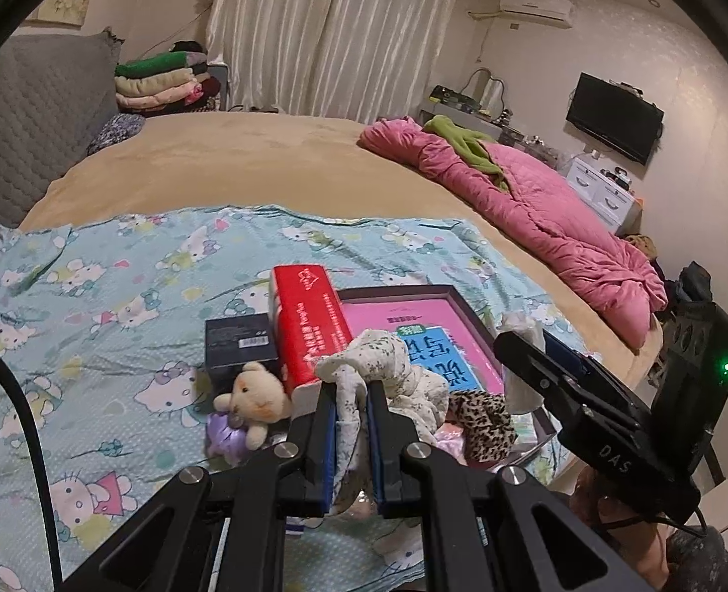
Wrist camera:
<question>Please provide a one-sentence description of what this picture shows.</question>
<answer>The picture shows a bedroom in which black grippers are working over a bed strewn with assorted items, with a wall-mounted television and a curtain in the background.</answer>
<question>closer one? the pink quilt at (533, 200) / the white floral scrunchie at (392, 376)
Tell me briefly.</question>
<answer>The white floral scrunchie is the nearer one.</answer>
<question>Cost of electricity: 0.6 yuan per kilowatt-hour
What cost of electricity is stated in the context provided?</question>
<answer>The stated cost of electricity is 0.6 yuan per kilowatt-hour.</answer>
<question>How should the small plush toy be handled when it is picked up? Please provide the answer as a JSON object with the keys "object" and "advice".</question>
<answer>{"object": "plush toy", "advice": "Grasp it gently around the body with moderate force, as it is soft and will compress, and lift it slowly."}</answer>
